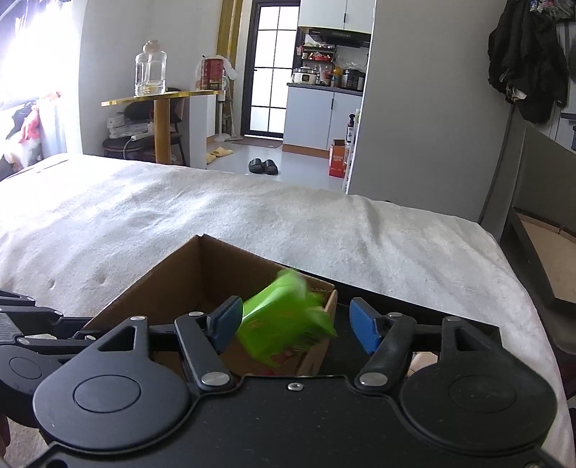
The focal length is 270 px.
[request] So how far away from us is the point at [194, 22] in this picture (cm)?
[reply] Measured from the camera, the point at [194, 22] is 125.9 centimetres away.
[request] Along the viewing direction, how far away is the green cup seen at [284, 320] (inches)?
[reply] The distance between the lens and the green cup seen at [284, 320] is 5.0 inches.
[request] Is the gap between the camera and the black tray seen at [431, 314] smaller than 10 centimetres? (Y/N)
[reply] N
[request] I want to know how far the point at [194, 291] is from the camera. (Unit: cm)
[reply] Seen from the camera, the point at [194, 291] lies at a depth of 26.0 centimetres.
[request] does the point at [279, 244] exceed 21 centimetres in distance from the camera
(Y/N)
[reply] Y
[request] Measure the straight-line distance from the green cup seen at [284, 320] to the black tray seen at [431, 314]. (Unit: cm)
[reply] The 3D distance between the green cup seen at [284, 320] and the black tray seen at [431, 314] comes to 22.6 centimetres.
